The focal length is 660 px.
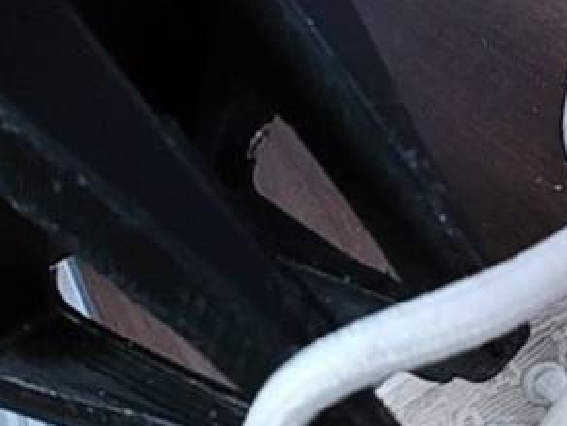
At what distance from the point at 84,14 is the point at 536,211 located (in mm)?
144

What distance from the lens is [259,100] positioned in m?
0.107

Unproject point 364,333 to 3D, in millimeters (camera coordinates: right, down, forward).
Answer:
(8, 12, 63)

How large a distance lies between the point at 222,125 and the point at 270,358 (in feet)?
0.180

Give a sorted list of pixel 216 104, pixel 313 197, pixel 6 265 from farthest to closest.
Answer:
pixel 313 197
pixel 216 104
pixel 6 265

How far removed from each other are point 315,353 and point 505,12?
194 millimetres

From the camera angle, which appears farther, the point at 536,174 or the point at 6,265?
the point at 536,174

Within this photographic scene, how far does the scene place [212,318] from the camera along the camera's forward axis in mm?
64

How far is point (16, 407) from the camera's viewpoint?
0.284ft

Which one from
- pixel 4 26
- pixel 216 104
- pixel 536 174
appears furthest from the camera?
pixel 536 174

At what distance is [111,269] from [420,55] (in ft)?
0.635

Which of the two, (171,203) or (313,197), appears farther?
(313,197)

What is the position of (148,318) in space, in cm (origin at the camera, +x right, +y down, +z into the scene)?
(-5.5, 4.2, 26.2)

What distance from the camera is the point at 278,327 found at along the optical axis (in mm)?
64

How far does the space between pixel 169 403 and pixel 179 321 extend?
22mm

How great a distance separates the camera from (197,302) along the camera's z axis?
6.3 cm

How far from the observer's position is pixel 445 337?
0.207 ft

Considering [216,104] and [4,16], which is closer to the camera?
[4,16]

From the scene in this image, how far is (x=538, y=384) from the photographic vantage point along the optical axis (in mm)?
117

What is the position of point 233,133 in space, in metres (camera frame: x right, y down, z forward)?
(-0.009, -0.014, 0.112)

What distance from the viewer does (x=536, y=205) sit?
0.185 meters

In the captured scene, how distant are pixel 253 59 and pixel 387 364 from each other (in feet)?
0.182

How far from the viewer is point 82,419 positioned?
0.083 m
